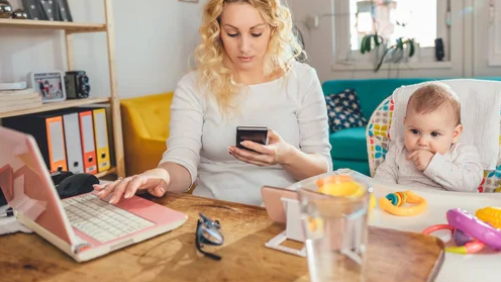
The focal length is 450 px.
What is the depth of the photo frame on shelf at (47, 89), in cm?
221.5
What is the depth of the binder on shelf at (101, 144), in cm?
238.3
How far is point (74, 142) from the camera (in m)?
2.213
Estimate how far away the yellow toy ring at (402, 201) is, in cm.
106.5
